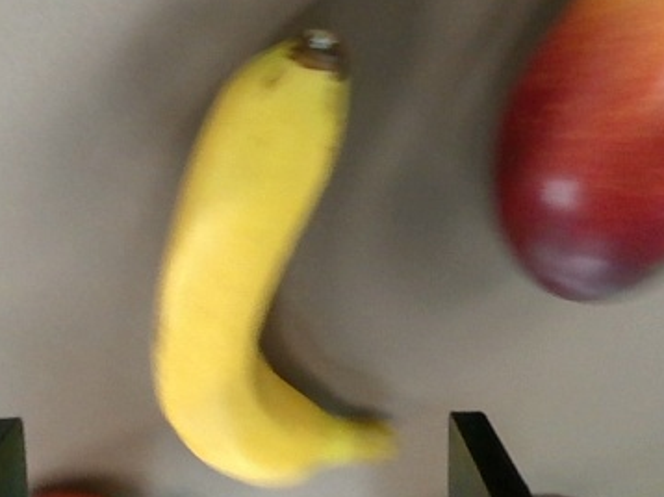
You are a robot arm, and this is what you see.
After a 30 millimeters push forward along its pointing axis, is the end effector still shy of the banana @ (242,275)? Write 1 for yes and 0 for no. 1
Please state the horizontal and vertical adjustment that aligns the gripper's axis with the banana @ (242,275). 3 millimeters left, 22 millimeters up
